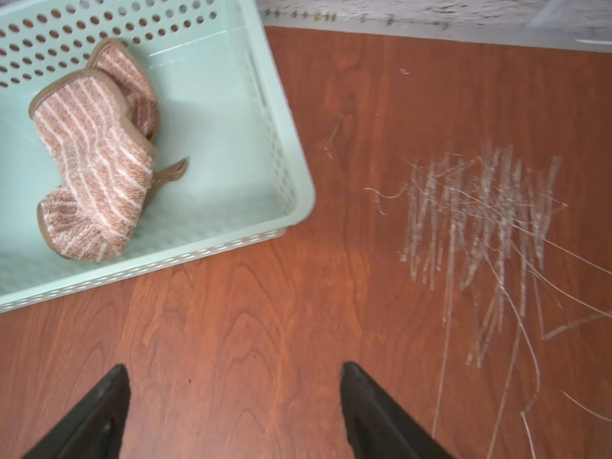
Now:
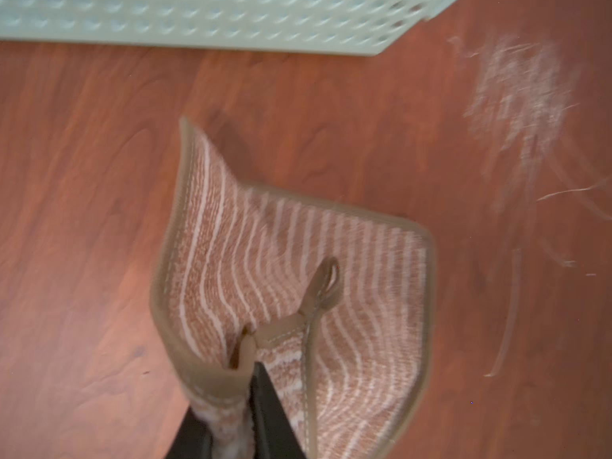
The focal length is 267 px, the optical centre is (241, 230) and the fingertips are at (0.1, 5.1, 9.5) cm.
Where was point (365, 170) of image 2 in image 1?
[289, 346]
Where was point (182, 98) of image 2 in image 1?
[122, 317]
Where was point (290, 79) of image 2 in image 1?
[207, 278]
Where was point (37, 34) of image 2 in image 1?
[26, 304]
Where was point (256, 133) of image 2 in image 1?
[181, 331]
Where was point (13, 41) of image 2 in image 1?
[18, 308]
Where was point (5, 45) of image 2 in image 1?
[15, 312]
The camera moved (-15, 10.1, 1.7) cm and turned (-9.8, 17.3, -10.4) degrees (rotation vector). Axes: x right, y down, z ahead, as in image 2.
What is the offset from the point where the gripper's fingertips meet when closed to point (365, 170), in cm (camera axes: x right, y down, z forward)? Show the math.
Same point in image 1: (289, 346)
Lens distortion: small
With the camera's turn undone = (289, 346) rotated by (9.8, -17.3, 10.4) degrees = (191, 294)
Disparity in x = 191 − 365 = -174 px
Pixels from centre = 191 − 241 = -50 px
Depth = (focal length × move right − pixels from centre × move ahead) / disparity = (267 × (-15) − (-50) × 1.7) / (-174) = (-4005 − (-85)) / (-174) = -3920 / (-174) = 22.5 cm
Right of the camera ≈ 10.5 cm
Down from the camera ≈ -4.7 cm
Offset = (right, down, depth) − fingertips = (10.5, -4.7, 22.5) − (0.1, 5.1, 9.5) = (10.4, -9.8, 13.0) cm
Would closing now pinch that exact spot? no
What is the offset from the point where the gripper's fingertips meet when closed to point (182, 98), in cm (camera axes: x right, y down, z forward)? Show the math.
Same point in image 1: (122, 317)
Lens distortion: small
With the camera's turn undone = (122, 317) rotated by (9.8, -17.3, 10.4) degrees = (1, 247)
Disparity in x = 1 − 182 = -181 px
Pixels from centre = 1 − 241 = -240 px
Depth = (focal length × move right − pixels from centre × move ahead) / disparity = (267 × (-15) − (-240) × 1.7) / (-181) = (-4005 − (-408)) / (-181) = -3597 / (-181) = 19.9 cm
Right of the camera ≈ -4.4 cm
Down from the camera ≈ -9.1 cm
Offset = (right, down, depth) − fingertips = (-4.4, -9.1, 19.9) − (0.1, 5.1, 9.5) = (-4.5, -14.2, 10.4) cm
Would closing now pinch that exact spot? no
